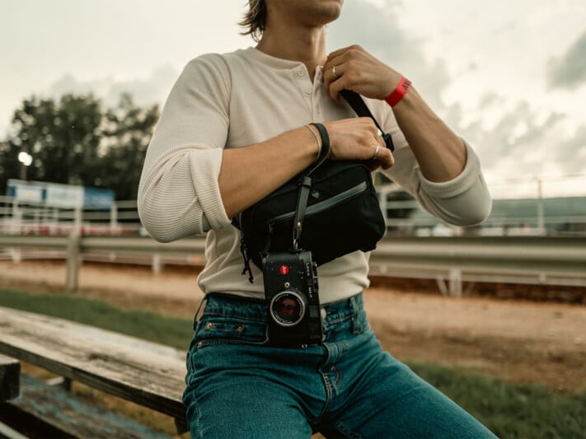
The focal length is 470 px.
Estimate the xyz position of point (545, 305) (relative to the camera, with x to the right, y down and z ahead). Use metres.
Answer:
(3.14, 1.08, 5.95)

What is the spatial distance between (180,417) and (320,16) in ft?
3.72

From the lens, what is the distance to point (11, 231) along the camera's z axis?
16258 millimetres

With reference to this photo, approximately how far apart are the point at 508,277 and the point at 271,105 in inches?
277

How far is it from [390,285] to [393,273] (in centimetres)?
34

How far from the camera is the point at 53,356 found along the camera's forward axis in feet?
6.03

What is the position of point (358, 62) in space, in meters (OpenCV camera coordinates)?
(0.17, -0.41, 1.22)

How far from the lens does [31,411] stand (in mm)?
1857

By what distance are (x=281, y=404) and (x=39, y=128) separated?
43767mm

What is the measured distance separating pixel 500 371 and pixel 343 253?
2603 mm

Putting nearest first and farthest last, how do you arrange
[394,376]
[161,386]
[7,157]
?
[394,376] → [161,386] → [7,157]

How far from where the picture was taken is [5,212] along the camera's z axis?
53.2 ft

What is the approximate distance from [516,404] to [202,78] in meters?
2.20

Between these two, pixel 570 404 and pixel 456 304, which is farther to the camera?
pixel 456 304

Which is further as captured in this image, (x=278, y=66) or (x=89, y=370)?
(x=89, y=370)

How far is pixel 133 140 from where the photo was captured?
138 feet

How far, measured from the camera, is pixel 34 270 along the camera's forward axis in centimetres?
1025

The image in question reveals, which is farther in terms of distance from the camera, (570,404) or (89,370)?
(570,404)

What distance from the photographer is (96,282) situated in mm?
8260

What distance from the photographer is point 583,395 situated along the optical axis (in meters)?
2.42

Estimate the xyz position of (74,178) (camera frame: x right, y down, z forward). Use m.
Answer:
(-18.02, -3.40, 38.64)

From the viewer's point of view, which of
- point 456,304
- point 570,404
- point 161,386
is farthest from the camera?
point 456,304

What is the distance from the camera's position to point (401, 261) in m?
3.84
